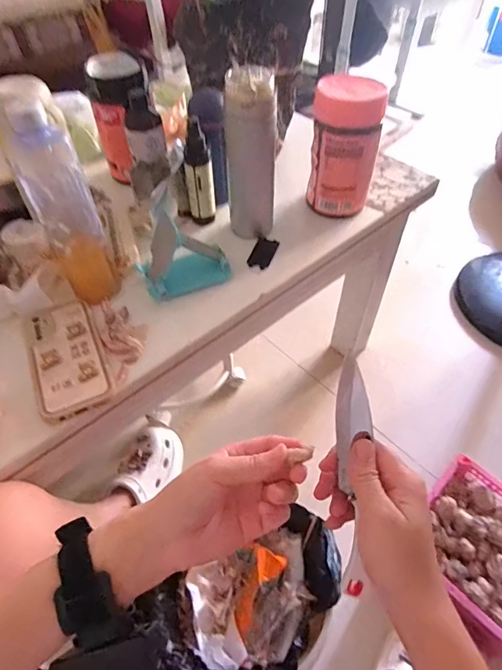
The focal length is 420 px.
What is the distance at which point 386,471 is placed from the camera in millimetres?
294

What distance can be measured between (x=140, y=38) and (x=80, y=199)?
135.7 cm

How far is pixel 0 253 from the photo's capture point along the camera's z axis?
2.066 ft

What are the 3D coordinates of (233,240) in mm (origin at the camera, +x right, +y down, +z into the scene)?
(-27, -141, 628)

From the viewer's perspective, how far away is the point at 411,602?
26.2 cm

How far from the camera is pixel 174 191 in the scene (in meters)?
0.613

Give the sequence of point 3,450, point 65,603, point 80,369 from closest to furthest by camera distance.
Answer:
point 65,603 < point 3,450 < point 80,369

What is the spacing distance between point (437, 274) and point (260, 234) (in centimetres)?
89.4

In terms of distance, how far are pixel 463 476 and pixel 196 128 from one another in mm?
770

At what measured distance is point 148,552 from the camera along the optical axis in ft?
0.943

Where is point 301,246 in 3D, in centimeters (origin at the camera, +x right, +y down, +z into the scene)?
(7.4, -13.1, 62.4)

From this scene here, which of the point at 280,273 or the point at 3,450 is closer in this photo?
the point at 3,450

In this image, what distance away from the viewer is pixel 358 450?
301 mm

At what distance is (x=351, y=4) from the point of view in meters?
1.460

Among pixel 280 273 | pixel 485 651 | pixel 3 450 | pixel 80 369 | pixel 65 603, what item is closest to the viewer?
pixel 65 603

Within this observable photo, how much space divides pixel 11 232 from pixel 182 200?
9.34 inches

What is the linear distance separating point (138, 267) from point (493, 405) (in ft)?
3.086

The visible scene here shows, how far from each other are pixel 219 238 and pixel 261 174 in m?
0.123

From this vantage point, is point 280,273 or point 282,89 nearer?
point 280,273

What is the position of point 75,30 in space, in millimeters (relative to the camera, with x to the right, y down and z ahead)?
(-847, -1469, 2026)

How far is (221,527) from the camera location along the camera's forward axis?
12.02 inches

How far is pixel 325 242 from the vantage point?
635 millimetres

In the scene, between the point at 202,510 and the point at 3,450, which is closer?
the point at 202,510
